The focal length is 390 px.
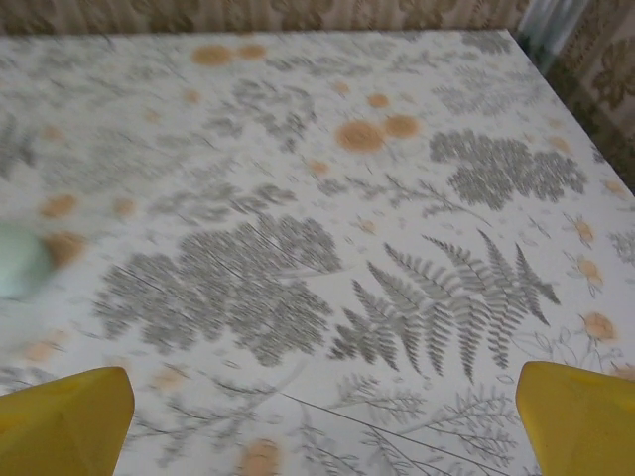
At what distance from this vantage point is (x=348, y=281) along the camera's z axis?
25.4 centimetres

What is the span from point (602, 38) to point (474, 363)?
38.4 cm

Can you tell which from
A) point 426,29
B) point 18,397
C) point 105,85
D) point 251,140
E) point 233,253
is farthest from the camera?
point 426,29

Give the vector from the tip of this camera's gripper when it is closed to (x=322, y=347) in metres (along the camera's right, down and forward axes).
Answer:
(0.000, 0.029, 0.135)

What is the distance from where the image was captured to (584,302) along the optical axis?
254mm

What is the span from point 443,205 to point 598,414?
0.238m

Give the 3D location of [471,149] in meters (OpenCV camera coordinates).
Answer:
(0.131, -0.076, 0.333)

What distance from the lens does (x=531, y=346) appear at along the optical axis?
235 mm

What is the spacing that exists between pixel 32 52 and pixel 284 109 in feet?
0.853

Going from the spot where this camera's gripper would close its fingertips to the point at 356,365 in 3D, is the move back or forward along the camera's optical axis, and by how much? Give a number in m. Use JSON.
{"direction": "forward", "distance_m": 0.130}

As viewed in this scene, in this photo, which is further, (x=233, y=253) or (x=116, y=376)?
(x=233, y=253)

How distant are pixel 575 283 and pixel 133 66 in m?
0.421

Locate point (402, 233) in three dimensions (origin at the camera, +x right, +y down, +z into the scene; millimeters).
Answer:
(59, -3, 278)

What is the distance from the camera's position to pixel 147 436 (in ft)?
0.642

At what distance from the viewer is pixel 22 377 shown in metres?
0.208

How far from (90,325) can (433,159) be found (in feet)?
0.903

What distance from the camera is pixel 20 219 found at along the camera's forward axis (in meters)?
0.265

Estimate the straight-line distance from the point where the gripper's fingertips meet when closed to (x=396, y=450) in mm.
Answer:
135

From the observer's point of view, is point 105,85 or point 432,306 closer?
point 432,306

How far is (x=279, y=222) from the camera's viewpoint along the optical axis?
0.907 ft

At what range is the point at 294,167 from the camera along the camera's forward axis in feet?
1.011

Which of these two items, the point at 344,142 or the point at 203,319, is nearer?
the point at 203,319

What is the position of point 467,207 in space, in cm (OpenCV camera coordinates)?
(11.2, -2.3, 29.5)

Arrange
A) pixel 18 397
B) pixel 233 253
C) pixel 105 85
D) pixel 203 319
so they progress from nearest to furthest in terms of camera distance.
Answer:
pixel 18 397 → pixel 203 319 → pixel 233 253 → pixel 105 85

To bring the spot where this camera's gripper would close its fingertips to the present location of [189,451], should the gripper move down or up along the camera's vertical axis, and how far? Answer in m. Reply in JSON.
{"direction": "down", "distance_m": 0.072}

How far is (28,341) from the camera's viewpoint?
21.9 centimetres

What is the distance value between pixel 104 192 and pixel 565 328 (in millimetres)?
329
